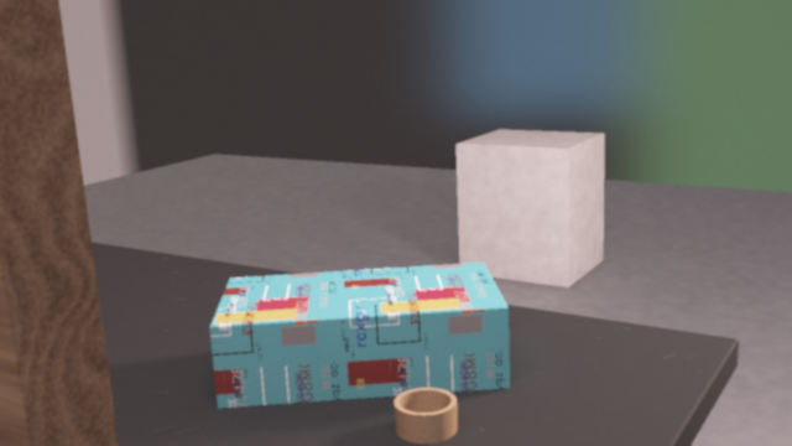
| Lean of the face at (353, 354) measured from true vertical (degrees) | 0 |
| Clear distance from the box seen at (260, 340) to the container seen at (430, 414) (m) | 0.04 |
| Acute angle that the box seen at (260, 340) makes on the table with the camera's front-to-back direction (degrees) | 87 |
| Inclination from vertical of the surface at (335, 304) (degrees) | 90 |
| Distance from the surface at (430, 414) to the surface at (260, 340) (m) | 0.16 |
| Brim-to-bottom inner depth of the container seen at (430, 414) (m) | 0.02 |
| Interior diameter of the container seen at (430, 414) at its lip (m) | 0.04 |
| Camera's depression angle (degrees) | 14 |
